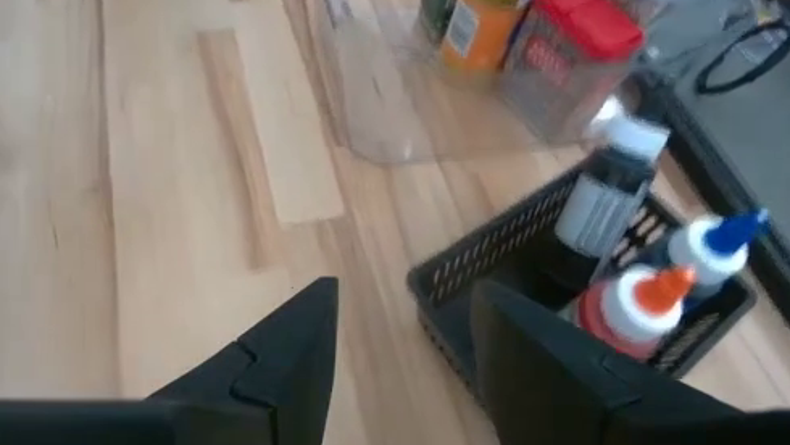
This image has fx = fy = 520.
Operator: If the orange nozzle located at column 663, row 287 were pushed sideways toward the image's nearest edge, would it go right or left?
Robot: right
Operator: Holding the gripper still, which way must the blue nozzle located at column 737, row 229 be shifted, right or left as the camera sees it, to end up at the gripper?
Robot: left
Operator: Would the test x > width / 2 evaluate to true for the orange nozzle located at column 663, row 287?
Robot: yes
